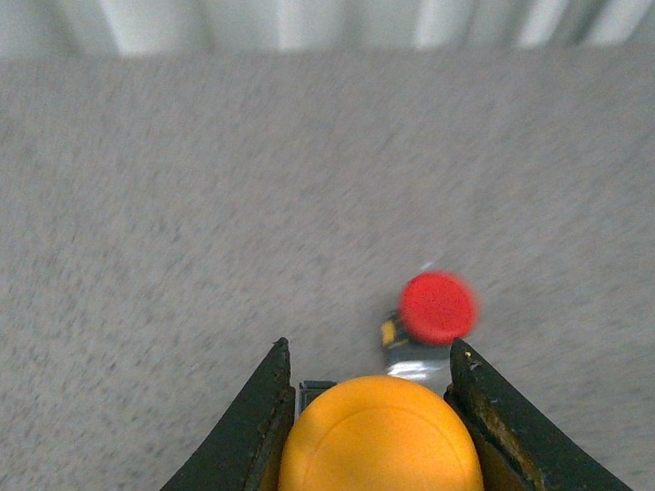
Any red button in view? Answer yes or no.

Yes

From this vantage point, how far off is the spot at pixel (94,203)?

32.7 centimeters

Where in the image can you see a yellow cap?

(380,443)

